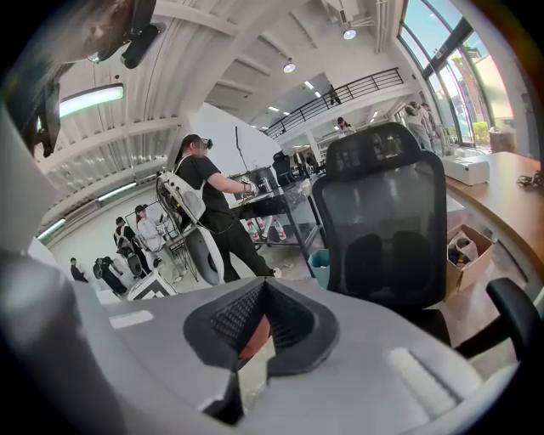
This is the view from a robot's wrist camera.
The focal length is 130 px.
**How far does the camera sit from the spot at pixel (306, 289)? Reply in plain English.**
From the viewpoint of this photo, the spot at pixel (306, 289) is 0.082 m away.

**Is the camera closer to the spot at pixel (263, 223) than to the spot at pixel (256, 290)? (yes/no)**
No.

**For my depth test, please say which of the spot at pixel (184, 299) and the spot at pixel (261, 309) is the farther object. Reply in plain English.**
Of the pair the spot at pixel (184, 299) and the spot at pixel (261, 309), the one farther out is the spot at pixel (261, 309).

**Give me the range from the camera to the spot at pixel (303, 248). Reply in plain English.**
Relative to the camera, the spot at pixel (303, 248) sits at a depth of 1.041 m.

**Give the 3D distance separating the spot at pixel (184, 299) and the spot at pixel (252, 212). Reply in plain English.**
A straight line from the spot at pixel (184, 299) to the spot at pixel (252, 212) would be 1.153 m long.

